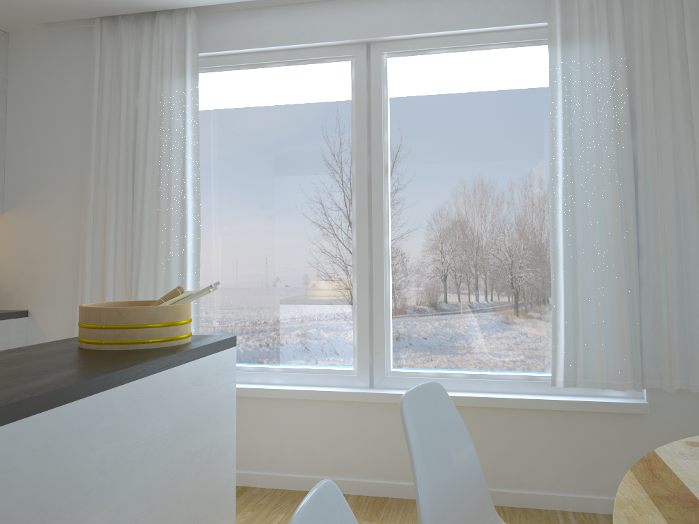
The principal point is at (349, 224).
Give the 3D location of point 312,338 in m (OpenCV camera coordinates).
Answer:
(-0.21, 0.65, 3.40)

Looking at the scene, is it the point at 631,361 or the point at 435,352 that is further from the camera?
the point at 435,352

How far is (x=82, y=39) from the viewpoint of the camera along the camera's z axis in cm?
374

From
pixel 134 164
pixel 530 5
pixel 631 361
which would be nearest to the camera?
pixel 631 361

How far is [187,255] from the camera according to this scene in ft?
11.2

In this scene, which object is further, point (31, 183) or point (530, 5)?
point (31, 183)

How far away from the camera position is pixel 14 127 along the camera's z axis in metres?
3.81

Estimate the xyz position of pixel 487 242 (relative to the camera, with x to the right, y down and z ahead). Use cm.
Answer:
(74, 10, 323)

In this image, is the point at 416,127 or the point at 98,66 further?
the point at 98,66

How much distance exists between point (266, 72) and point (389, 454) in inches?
88.6

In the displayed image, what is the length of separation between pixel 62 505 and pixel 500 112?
2.69m

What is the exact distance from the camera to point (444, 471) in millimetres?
1593

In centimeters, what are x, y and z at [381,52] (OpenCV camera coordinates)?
(18, -96, 338)

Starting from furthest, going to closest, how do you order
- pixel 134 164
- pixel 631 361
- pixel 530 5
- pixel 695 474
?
pixel 134 164 > pixel 530 5 > pixel 631 361 > pixel 695 474

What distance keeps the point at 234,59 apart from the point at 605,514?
3123 millimetres

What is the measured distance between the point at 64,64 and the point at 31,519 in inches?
125

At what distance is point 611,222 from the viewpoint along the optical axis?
2.92 m

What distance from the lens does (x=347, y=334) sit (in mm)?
3360

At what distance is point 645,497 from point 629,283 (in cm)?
178

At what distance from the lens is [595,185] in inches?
116

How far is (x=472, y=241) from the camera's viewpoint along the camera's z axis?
10.6ft

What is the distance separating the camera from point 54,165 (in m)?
3.73

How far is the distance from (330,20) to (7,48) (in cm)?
212
